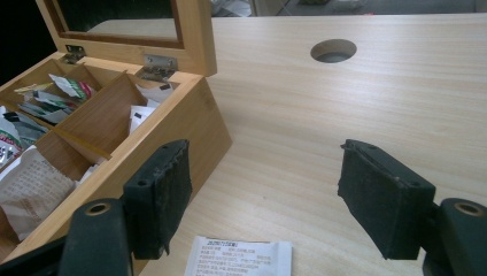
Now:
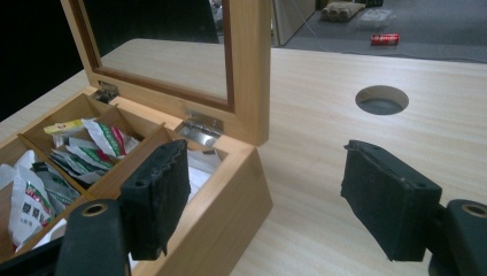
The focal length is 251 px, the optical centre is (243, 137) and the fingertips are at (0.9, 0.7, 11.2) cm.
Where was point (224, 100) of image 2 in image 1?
[174, 38]
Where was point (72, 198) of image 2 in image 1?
[43, 137]
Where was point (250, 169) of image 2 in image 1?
[202, 97]
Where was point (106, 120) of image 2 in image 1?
[74, 77]
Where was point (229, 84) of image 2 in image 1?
[176, 23]
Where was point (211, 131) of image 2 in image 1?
[167, 71]
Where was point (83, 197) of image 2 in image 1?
[51, 130]
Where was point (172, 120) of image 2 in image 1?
[134, 67]
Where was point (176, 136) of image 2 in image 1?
[137, 80]
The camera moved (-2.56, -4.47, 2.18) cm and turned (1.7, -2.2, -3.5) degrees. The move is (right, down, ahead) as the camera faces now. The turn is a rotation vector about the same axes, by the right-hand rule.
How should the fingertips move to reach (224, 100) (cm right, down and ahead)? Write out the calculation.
Match in image 1: (174, 38)
Lens distortion: small
With the camera's turn undone = (174, 38) rotated by (-1.7, 2.2, 3.5) degrees = (191, 44)
Parallax in y = 44 - 100 = -56 px
Pixels from centre = 44 - 137 = -93 px
Depth = (focal length × move down - pixels from centre × move ahead) / parallax = (251 × (-4.47) - (-93) × 2.18) / (-56) = (-1121.97 - (-202.74)) / (-56) = -919.23 / (-56) = 16.4 cm
Right of the camera = (x - centre x) × depth / focal length = (224 - 243) × 16.4 / 251 = -1.2 cm
Down from the camera = (y - centre y) × depth / focal length = (100 - 137) × 16.4 / 251 = -2.4 cm
Offset = (right, down, depth) - fingertips = (-1.2, -2.4, 16.4) - (0.9, 0.7, 11.2) = (-2.1, -3.1, 5.2) cm
Between the fingers? no
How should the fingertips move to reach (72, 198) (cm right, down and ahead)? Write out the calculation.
Match in image 1: (43, 137)
Lens distortion: small
With the camera's turn undone = (43, 137) rotated by (-1.7, 2.2, 3.5) degrees = (58, 133)
Parallax in y = 133 - 198 = -65 px
Pixels from centre = 133 - 137 = -4 px
Depth = (focal length × move down - pixels from centre × move ahead) / parallax = (251 × (-4.47) - (-4) × 2.18) / (-65) = (-1121.97 - (-8.72)) / (-65) = -1113.25 / (-65) = 17.1 cm
Right of the camera = (x - centre x) × depth / focal length = (72 - 243) × 17.1 / 251 = -11.6 cm
Down from the camera = (y - centre y) × depth / focal length = (198 - 137) × 17.1 / 251 = 4.2 cm
Offset = (right, down, depth) - fingertips = (-11.6, 4.2, 17.1) - (0.9, 0.7, 11.2) = (-12.5, 3.5, 5.9) cm
Between the fingers? no
